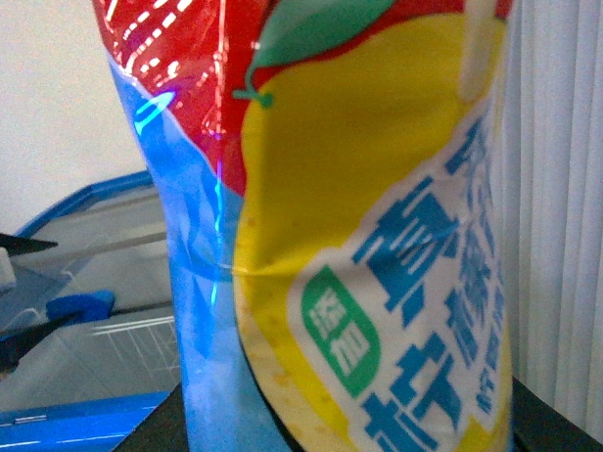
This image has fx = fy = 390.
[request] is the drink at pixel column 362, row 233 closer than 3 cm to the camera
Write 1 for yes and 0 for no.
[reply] 0
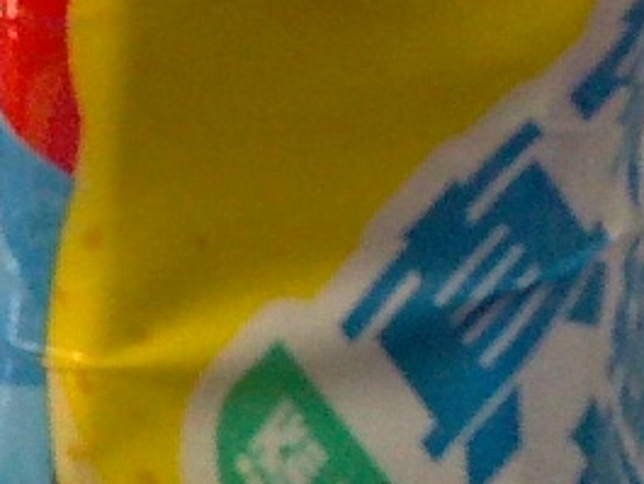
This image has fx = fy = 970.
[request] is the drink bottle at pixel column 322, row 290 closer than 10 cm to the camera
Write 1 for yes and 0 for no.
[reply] 1
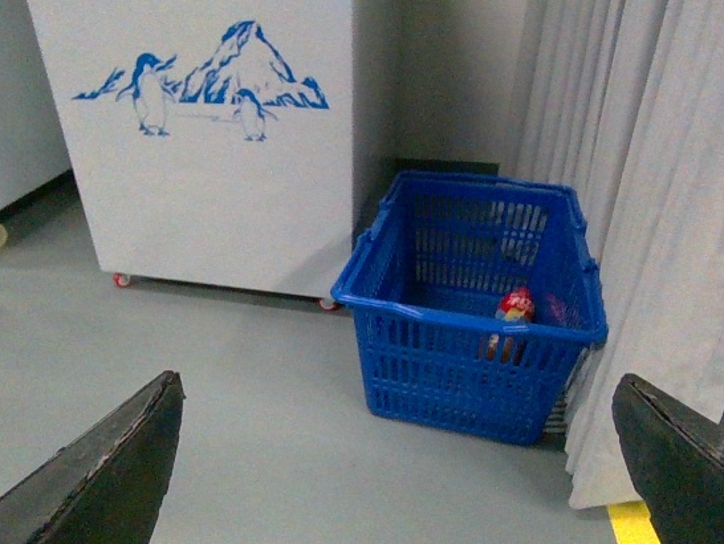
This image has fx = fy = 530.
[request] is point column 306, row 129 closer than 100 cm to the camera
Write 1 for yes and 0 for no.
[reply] 1
